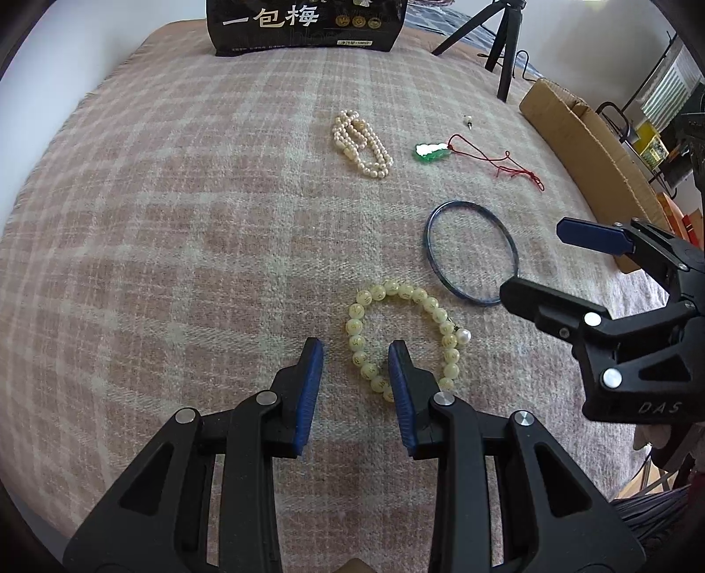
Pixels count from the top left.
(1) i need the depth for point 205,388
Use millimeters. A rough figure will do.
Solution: ~104 millimetres
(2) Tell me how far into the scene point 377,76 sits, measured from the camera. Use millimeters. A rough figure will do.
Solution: ~221 millimetres
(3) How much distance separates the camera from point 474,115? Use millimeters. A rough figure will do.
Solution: ~224 millimetres
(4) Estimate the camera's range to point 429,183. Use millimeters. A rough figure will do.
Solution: ~168 millimetres
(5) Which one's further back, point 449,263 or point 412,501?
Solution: Point 449,263
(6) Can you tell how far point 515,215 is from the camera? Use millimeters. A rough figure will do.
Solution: ~172 millimetres
